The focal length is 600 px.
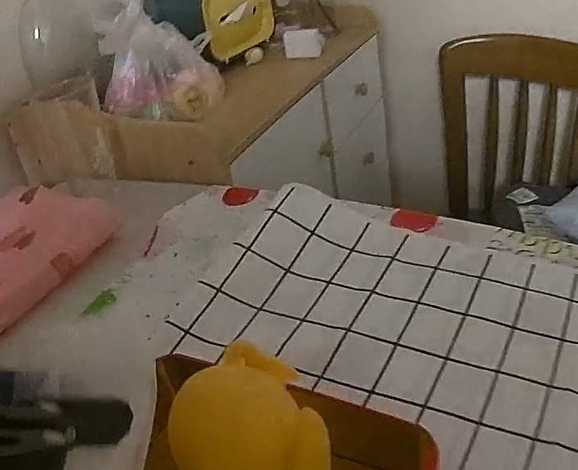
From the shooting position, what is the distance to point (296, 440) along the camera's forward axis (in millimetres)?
131

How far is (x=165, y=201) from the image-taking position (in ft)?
2.169

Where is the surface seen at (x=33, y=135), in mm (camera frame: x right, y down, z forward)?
(-334, -144, 757)

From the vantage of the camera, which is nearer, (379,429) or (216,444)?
(216,444)

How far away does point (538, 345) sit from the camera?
1.342 ft

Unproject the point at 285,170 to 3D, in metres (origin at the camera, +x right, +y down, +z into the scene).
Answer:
(-0.004, -0.088, 0.821)

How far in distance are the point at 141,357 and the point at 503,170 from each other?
2.937ft

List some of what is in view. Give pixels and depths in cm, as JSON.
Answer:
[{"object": "yellow toy", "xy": [248, 457], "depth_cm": 12.6}]

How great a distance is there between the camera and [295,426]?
0.133 meters

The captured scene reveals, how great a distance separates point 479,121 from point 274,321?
789 mm

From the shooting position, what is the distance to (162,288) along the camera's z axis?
0.526 meters

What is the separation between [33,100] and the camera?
0.729 meters

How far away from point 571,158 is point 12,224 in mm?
905

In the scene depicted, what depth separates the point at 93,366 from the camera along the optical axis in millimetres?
455

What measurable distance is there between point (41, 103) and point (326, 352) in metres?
0.512

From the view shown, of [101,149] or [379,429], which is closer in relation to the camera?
[379,429]

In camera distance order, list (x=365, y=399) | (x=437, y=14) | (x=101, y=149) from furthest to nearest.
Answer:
(x=437, y=14) > (x=101, y=149) > (x=365, y=399)

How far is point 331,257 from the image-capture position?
0.523 meters
